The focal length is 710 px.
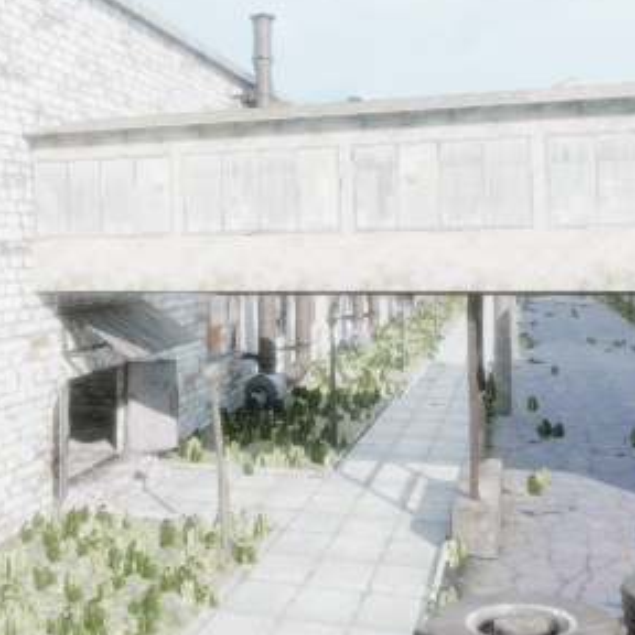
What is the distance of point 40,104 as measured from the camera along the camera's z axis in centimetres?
1381

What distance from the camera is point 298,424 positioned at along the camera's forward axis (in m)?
21.3

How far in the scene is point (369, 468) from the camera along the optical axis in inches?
682

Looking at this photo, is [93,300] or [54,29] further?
[93,300]

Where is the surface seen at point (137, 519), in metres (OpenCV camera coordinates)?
(-3.49, 3.84, 14.53)

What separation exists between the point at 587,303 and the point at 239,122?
188 ft

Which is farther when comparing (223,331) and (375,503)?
(223,331)

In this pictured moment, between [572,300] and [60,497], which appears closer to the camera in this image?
[60,497]

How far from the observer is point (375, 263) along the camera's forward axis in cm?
1198

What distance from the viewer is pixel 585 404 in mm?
23414

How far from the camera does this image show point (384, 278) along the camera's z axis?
11959mm

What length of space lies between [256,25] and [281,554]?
16824 mm

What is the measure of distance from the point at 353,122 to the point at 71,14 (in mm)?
7201

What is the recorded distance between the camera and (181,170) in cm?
1281

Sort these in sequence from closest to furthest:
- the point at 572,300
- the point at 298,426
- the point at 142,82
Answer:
the point at 142,82 < the point at 298,426 < the point at 572,300

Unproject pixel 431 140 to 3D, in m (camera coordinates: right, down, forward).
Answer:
(1.92, -3.01, 11.50)

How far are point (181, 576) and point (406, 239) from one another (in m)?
6.57

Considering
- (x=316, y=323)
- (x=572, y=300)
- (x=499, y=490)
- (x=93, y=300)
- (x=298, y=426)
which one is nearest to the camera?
(x=499, y=490)

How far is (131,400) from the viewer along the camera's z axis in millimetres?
17418

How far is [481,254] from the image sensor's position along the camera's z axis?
37.6ft

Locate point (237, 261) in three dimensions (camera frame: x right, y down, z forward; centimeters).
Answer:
(-143, -107, 1268)

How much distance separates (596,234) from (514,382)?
56.3 feet

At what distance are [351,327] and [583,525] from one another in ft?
86.1
